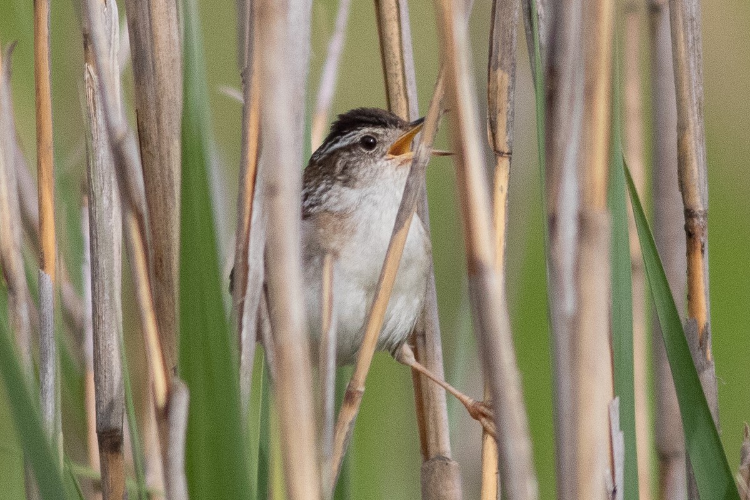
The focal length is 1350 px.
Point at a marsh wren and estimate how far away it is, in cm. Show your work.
Pixel: (362, 227)
Endpoints: (353, 360), (360, 108)
Size in pixels = √((360 − 353)² + (360 − 108)²) = 252 px
Actual size ≈ 7.7 cm
Depth = focal length × actual size ÷ size in pixels = 1350 × 7.7 ÷ 252 = 41.2 cm
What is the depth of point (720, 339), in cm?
53.4
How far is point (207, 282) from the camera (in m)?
0.261
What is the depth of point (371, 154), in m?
0.429
